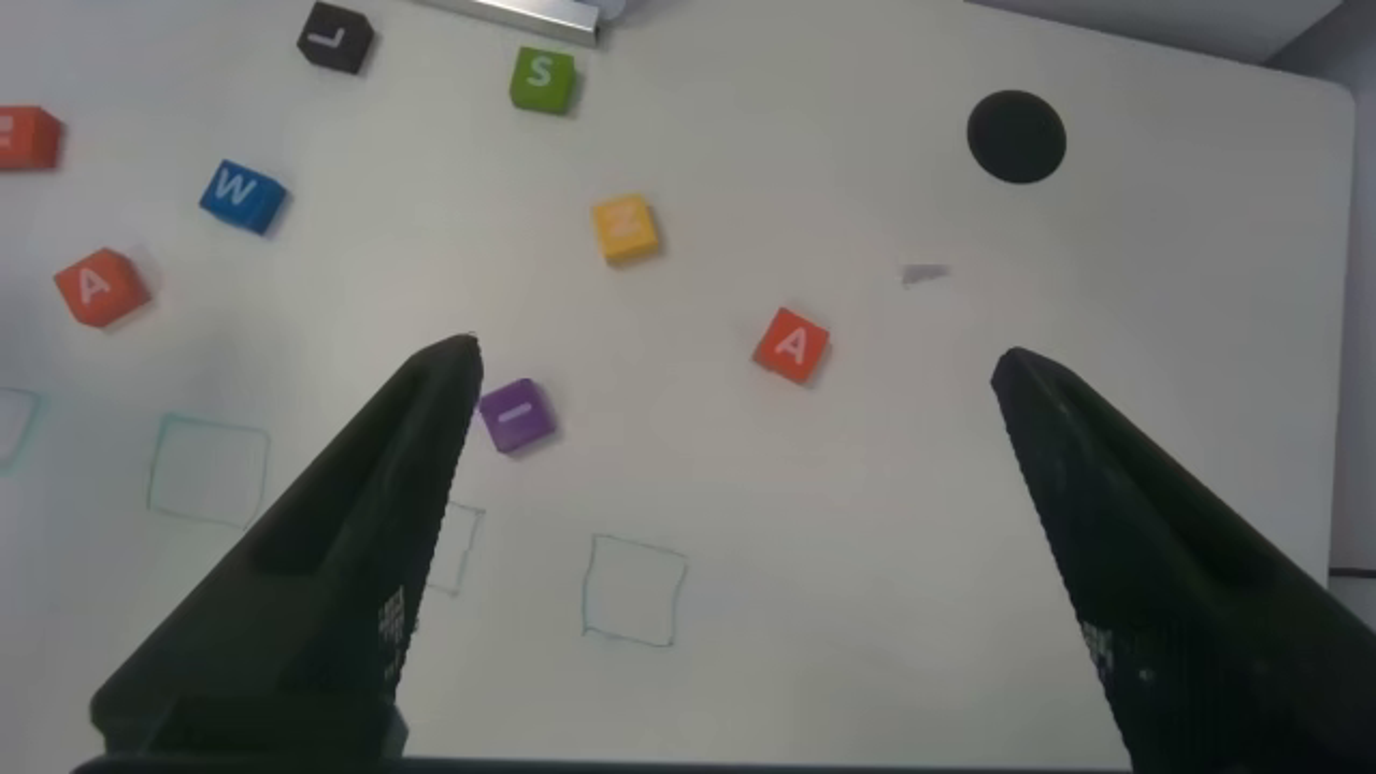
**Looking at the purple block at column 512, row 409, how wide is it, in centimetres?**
3.0 centimetres

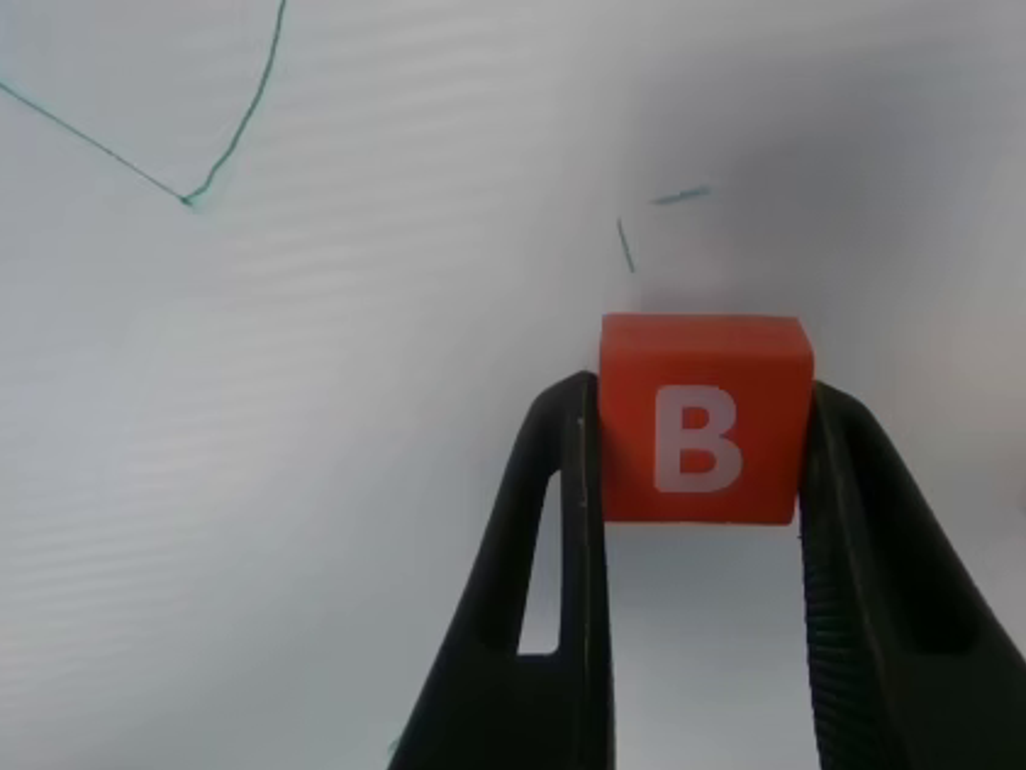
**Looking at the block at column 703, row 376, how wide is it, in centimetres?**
2.9 centimetres

